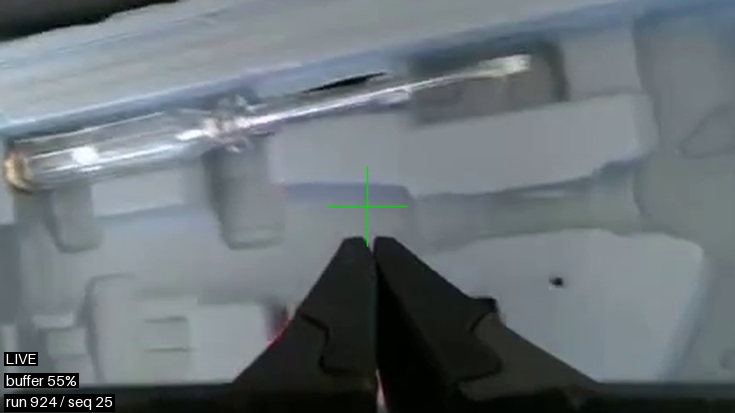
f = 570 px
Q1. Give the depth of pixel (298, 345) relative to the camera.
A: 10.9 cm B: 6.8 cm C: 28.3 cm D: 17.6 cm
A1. B

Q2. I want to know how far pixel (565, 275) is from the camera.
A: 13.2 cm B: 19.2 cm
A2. A

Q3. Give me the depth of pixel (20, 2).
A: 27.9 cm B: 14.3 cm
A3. B

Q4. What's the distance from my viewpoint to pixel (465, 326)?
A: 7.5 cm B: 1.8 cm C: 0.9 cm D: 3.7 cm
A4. A

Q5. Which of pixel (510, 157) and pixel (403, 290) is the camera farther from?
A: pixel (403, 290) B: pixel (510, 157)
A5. B

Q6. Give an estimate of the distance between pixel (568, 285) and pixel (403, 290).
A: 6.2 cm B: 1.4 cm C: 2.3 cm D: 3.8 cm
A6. A

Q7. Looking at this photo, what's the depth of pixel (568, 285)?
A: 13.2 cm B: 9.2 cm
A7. A

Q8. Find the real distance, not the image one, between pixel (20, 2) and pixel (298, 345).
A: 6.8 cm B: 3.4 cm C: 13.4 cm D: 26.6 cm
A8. C

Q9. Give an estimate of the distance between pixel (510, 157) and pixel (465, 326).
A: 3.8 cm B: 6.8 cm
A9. B

